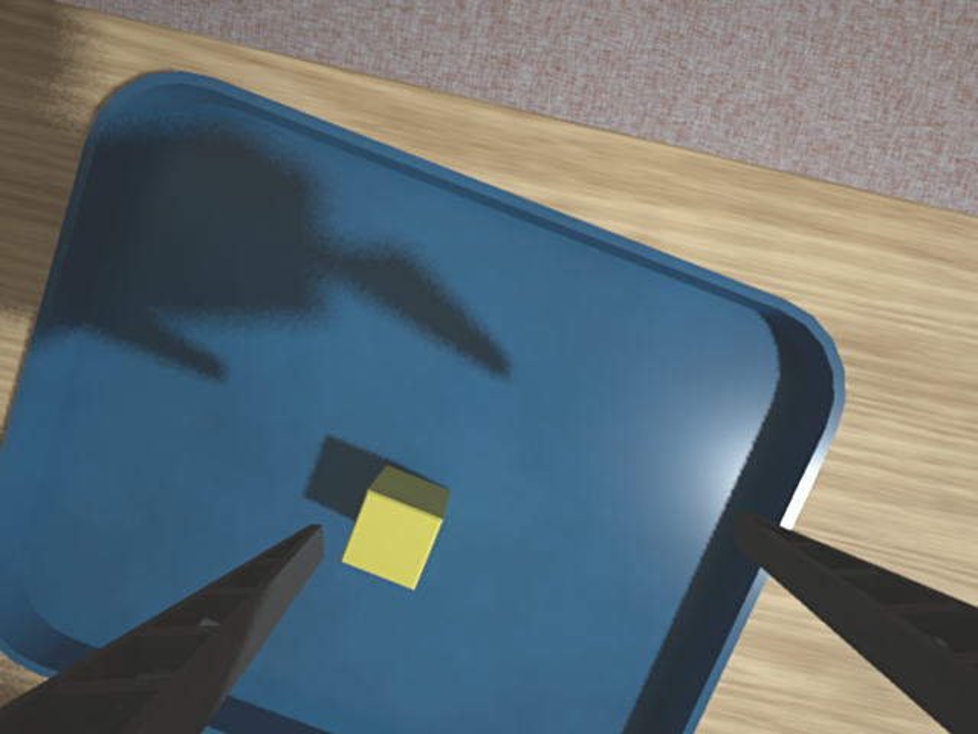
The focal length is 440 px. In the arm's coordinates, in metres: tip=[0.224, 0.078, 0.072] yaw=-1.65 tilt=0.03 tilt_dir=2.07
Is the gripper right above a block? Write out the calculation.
Block: pixel (396, 526)
Where the gripper would land: (517, 453)
Error right in the picture ≈ -0.047 m
Error up in the picture ≈ -0.018 m
Picture right, in the arm's axes = (cos(yaw), sin(yaw)) = (cos(-1.65), sin(-1.65)) = (-0.079, -0.997)
Picture up, in the arm's axes = (-sin(yaw), cos(yaw)) = (0.997, -0.079)
Move = error right * picture right + error up * picture up = -0.047 * (-0.079, -0.997) + (-0.018) * (0.997, -0.079) = (-0.014, 0.048) m
New position = tip + move = (0.224, 0.078) + (-0.014, 0.048) = (0.210, 0.126) m
Length of the move = sqrt((-0.014)^2 + 0.048^2) = 0.050 m
Lined up (within 0.02 m)? 0.050 >= 0.02, so no
